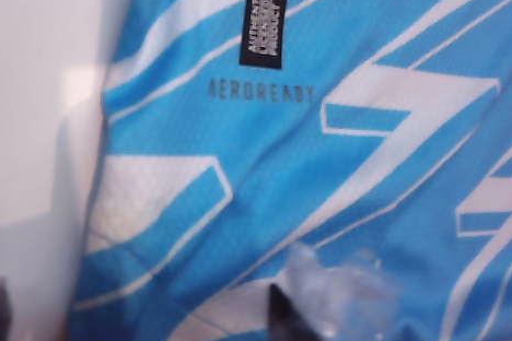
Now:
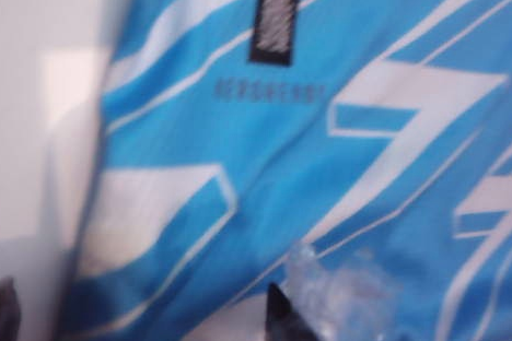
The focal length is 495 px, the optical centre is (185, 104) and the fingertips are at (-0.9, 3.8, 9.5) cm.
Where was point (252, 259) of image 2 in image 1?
[251, 244]
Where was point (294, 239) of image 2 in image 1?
[291, 228]
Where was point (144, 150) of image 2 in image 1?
[143, 139]
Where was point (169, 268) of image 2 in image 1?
[170, 245]
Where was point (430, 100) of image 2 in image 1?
[421, 101]
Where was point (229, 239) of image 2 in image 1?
[228, 224]
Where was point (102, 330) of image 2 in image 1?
[110, 297]
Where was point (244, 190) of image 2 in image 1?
[240, 180]
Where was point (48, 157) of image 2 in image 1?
[60, 141]
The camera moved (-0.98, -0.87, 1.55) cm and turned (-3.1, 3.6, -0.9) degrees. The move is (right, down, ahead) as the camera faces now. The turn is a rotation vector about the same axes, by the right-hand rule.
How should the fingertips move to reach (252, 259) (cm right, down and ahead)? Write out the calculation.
In image 1: (251, 244)
Lens distortion: small
Without the rotation = (251, 244) rotated by (3.1, -3.6, 0.9) degrees = (217, 215)
Shift in y = 215 − 259 = -44 px
Pixels from centre = 215 − 104 = 111 px
Depth = (focal length × move down − pixels from centre × move ahead) / shift = (495 × (-0.87) − 111 × 1.55) / (-44) = (-430.65 − 172.05) / (-44) = -602.7 / (-44) = 13.7 cm
Right of the camera = (x − centre x) × depth / focal length = (252 − 185) × 13.7 / 495 = 1.9 cm
Down from the camera = (y − centre y) × depth / focal length = (259 − 104) × 13.7 / 495 = 4.3 cm
Offset = (right, down, depth) − fingertips = (1.9, 4.3, 13.7) − (-0.9, 3.8, 9.5) = (2.8, 0.5, 4.2) cm
Would closing now pinch that exact spot? no
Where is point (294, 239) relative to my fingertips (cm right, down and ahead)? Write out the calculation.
In image 1: (291, 228)
Lens distortion: small
Without the rotation = (291, 228) rotated by (3.1, -3.6, 0.9) degrees = (256, 200)
Shift in y = 200 − 239 = -39 px
Pixels from centre = 200 − 104 = 96 px
Depth = (focal length × move down − pixels from centre × move ahead) / shift = (495 × (-0.87) − 96 × 1.55) / (-39) = (-430.65 − 148.8) / (-39) = -579.45 / (-39) = 14.9 cm
Right of the camera = (x − centre x) × depth / focal length = (294 − 185) × 14.9 / 495 = 3.3 cm
Down from the camera = (y − centre y) × depth / focal length = (239 − 104) × 14.9 / 495 = 4.1 cm
Offset = (right, down, depth) − fingertips = (3.3, 4.1, 14.9) − (-0.9, 3.8, 9.5) = (4.2, 0.3, 5.4) cm
Would closing now pinch that exact spot? no
